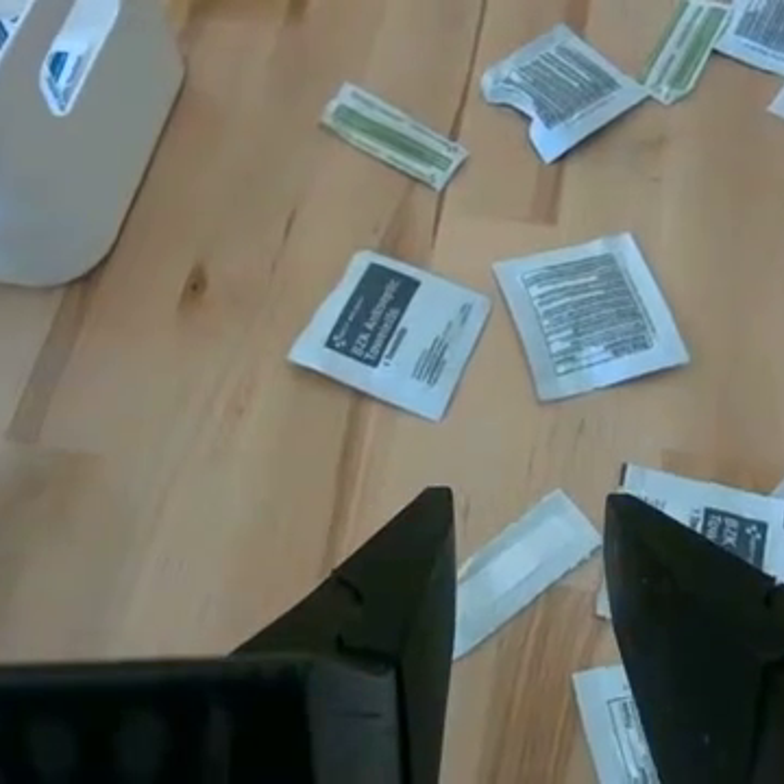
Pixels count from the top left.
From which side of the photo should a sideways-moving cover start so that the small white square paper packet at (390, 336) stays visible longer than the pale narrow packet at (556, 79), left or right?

right

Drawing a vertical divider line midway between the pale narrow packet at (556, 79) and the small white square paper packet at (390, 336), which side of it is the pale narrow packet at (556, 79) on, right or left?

right

